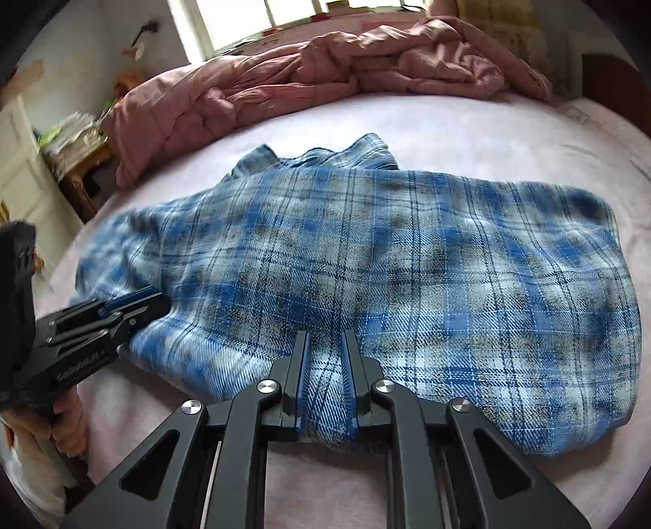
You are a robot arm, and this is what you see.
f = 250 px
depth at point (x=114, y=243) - 8.9 inches
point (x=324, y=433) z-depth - 3.5 inches
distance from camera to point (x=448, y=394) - 3.4 inches
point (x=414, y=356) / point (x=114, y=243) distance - 13.1 inches
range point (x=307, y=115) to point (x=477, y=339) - 22.5 inches
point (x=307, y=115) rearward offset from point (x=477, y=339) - 15.7 inches
